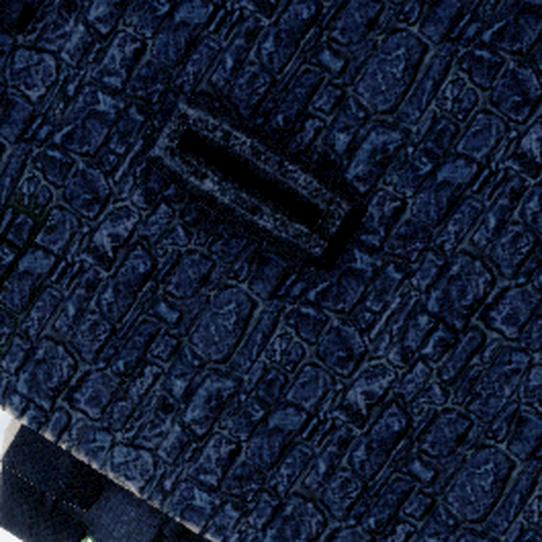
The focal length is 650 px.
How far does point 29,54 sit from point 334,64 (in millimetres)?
3621

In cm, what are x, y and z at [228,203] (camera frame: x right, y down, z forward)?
(-51, -75, 763)

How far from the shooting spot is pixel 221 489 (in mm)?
7847

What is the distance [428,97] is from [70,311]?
16.2 ft

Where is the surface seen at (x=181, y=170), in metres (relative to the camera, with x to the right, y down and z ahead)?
(-1.05, -1.13, 7.64)

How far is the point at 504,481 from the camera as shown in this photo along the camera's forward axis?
7.71 metres

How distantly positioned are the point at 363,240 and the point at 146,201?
2.62 meters

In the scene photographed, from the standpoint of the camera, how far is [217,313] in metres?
7.86

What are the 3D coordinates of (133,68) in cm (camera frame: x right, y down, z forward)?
(-163, -236, 790)

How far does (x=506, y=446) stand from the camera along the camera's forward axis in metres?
7.71

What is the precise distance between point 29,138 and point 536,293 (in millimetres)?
6281

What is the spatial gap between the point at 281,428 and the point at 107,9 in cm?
539

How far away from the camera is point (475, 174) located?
774 cm

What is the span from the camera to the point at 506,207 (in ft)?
25.3

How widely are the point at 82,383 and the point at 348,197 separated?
3924 mm

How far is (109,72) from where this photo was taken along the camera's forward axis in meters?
7.92

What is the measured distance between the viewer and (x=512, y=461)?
7.71 meters

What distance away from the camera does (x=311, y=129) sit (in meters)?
7.81
